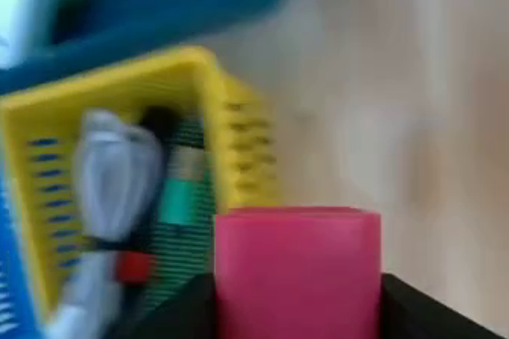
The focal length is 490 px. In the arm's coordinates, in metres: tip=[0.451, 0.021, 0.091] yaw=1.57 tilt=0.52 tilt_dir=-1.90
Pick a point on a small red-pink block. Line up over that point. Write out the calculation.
Small red-pink block: pixel (297, 307)
Going straight down, the gripper lands at: (301, 298)
Gap right in the picture ≈ 0.006 m
Gap up in the picture ≈ 0.005 m
Picture right, in the arm's axes = (cos(yaw), sin(yaw)) = (cos(1.57), sin(1.57)) = (0.001, 1.000)
Picture up, in the arm's axes = (-sin(yaw), cos(yaw)) = (-1.000, 0.001)
Move = gap right × picture right + gap up × picture up = 0.006 × (0.001, 1.000) + 0.005 × (-1.000, 0.001) = (-0.005, 0.006) m
New position = tip + move = (0.451, 0.021) + (-0.005, 0.006) = (0.446, 0.027) m
Length of the move = √((-0.005)² + 0.006²) = 0.008 m
Lined up before the move (within 0.02 m)? 0.008 < 0.02, so yes
